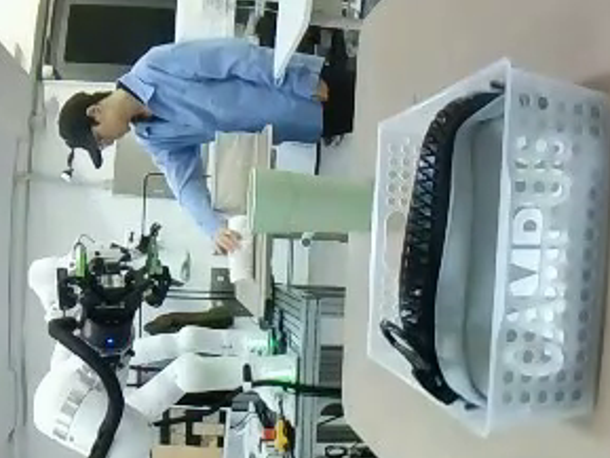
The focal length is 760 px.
**Question:** How much more remote from the camera is point 328,364 than point 577,260? In feet, please. Tell me briefly.
**Answer:** Point 328,364 is more remote from the camera than point 577,260 by 6.2 ft.

**Question:** which is deeper point 39,119 or point 207,26
Tell me briefly.
**Answer:** Of point 39,119 and point 207,26, the one sitting further away is point 39,119.

**Question:** What's the distance from my viewpoint to point 51,55? In feet, please. Tell me briefly.
**Answer:** The distance between the lens and point 51,55 is 18.1 ft.

**Question:** Distance of point 17,36 from the lens? In feet, please. Tell me briefly.
**Answer:** The depth of point 17,36 is 16.9 ft.

**Question:** depth of point 22,338
In feet, please. Tell me briefly.
**Answer:** Relative to the camera, point 22,338 sits at a depth of 17.0 ft.

